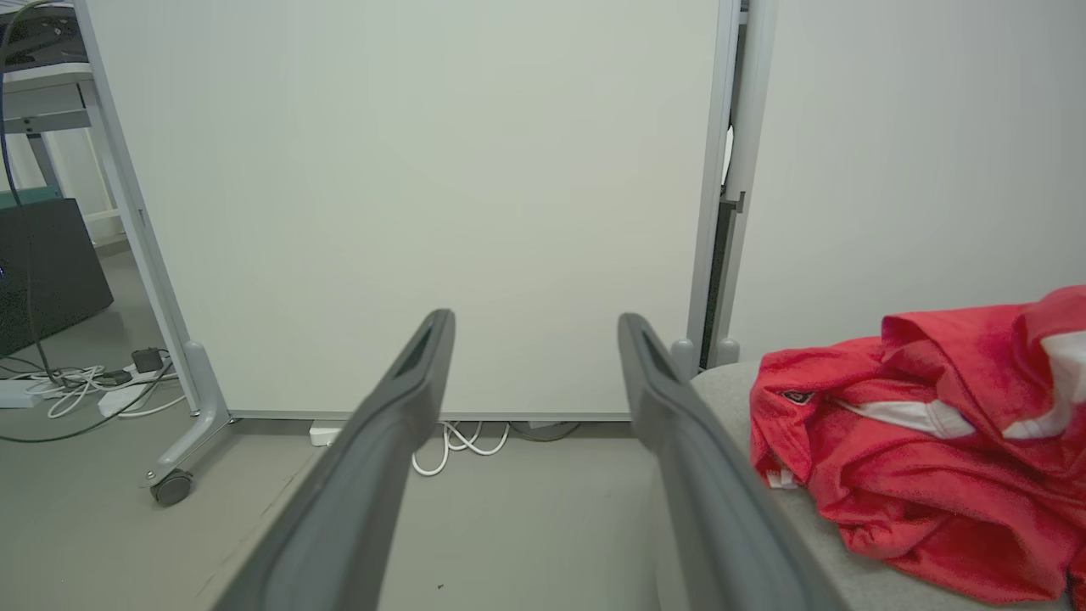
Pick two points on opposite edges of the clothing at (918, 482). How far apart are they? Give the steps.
True size ≈ 15.5 cm
Edges: (918, 313), (918, 576)
Size in the image = 576 − 313 = 263 px
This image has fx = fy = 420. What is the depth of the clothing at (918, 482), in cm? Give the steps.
Depth = focal length × true size / size in the image = 420 × 15.5 / 263 = 24.8 cm
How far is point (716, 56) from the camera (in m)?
0.577
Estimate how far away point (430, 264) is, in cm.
72.2
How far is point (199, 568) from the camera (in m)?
0.621
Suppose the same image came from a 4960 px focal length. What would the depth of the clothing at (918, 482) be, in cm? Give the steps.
Depth = focal length × true size / size in the image = 4960 × 15.5 / 263 = 292.3 cm
